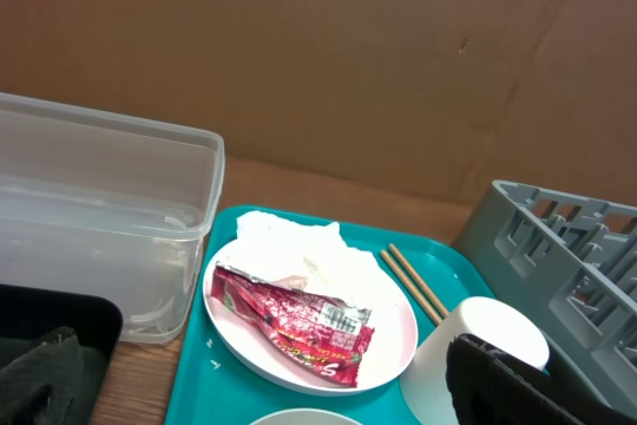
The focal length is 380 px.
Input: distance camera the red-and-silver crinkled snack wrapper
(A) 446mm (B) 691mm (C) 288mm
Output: C
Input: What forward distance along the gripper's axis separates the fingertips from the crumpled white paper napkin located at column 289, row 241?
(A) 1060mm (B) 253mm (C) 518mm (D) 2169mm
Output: B
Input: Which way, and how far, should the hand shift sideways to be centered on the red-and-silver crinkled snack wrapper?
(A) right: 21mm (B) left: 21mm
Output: A
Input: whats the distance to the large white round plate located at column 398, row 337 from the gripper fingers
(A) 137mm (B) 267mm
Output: B
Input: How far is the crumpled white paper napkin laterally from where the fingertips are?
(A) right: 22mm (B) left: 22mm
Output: A
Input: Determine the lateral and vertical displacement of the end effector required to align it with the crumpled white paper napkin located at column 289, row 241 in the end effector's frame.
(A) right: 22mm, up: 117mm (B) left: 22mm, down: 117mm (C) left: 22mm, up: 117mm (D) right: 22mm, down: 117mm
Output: D
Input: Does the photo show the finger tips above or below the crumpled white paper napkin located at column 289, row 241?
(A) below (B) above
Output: A
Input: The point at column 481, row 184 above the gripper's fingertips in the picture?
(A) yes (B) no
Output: A
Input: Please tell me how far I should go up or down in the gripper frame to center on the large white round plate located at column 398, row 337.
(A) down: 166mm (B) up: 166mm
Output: A
